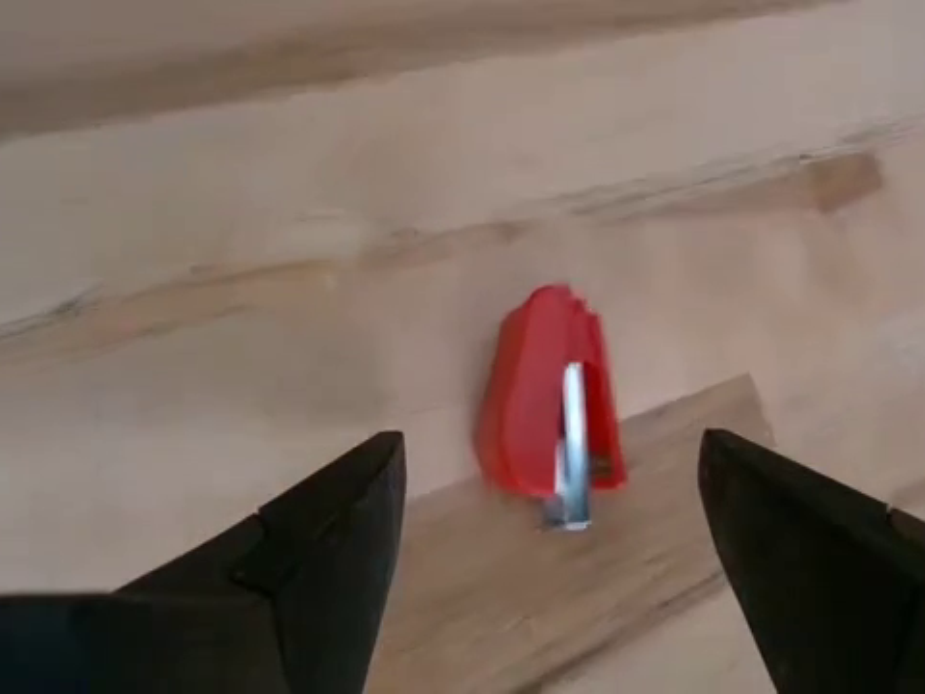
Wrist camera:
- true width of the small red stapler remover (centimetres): 3
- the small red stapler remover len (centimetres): 4
